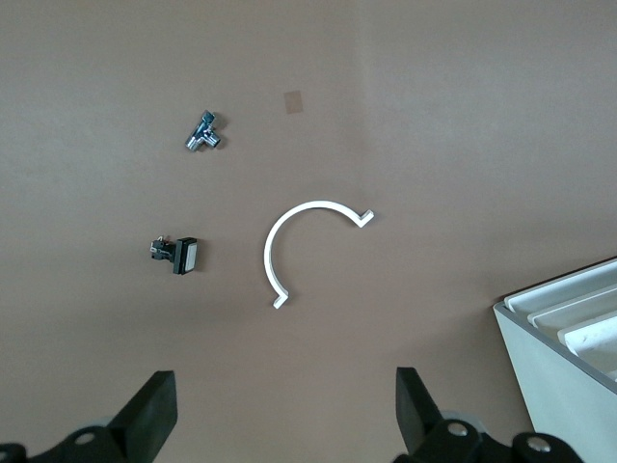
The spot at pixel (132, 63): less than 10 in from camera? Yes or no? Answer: no
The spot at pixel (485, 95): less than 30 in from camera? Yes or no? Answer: yes
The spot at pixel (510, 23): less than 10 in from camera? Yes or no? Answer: no
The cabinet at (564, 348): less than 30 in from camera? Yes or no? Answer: yes
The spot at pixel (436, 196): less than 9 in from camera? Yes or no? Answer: no
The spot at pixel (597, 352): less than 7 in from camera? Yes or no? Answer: no
